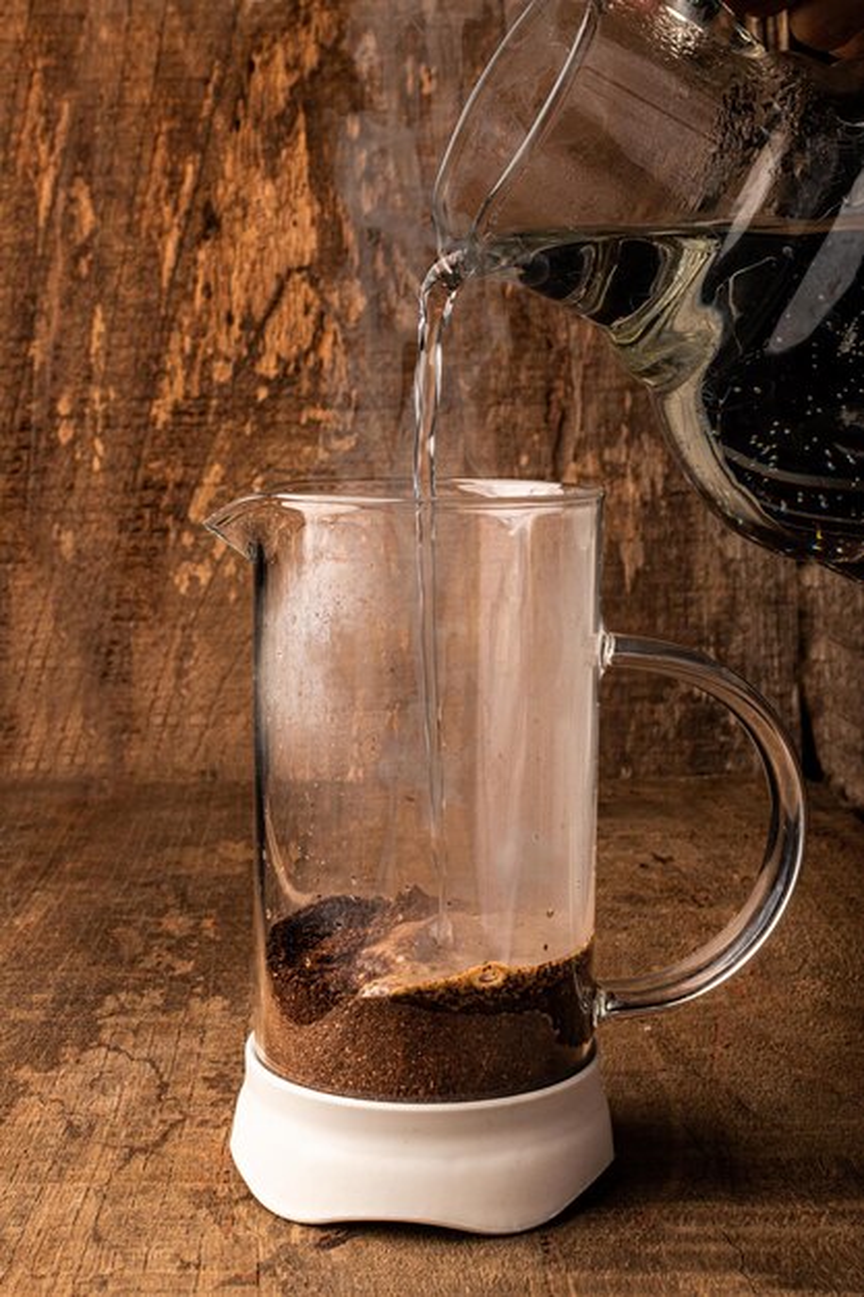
1. Give an estimate of the overall length of the glass rim at <405, 494>. (in cm) Roughly is fine.
It's 10 centimeters long.
2. Give an estimate of the overall length of the coffee grounds in glass at <413, 1016>. (in cm) Roughly is fine.
It's 9 centimeters long.
3. Give an estimate of the overall length of the white plastic base at <421, 1153>. (in cm) Roughly is fine.
It's 10 centimeters long.
4. the glass pitcher at <458, 867> how wide
(in cm) Roughly is fine.
Something like 14 centimeters.
5. How far from the camera would you say the coffee grounds in glass at <413, 1016> is, in cm? Roughly is fine.
Maybe 74 centimeters.
